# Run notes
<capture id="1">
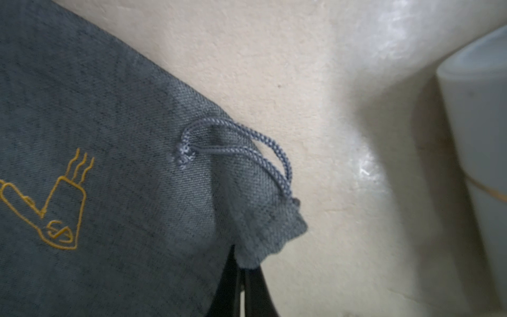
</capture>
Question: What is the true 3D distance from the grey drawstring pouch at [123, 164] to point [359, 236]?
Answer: 5.4 inches

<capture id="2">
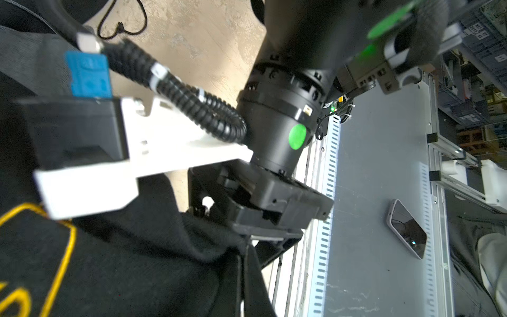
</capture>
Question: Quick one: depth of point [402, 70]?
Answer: 4.8 inches

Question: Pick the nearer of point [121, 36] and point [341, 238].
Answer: point [121, 36]

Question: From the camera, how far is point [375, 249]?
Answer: 16.1 inches

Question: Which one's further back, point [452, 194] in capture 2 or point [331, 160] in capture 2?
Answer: point [452, 194] in capture 2

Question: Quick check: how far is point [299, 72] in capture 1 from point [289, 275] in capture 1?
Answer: 4.4 inches

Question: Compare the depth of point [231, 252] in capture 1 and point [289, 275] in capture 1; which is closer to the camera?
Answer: point [231, 252] in capture 1

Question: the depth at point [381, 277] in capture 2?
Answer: 15.8 inches

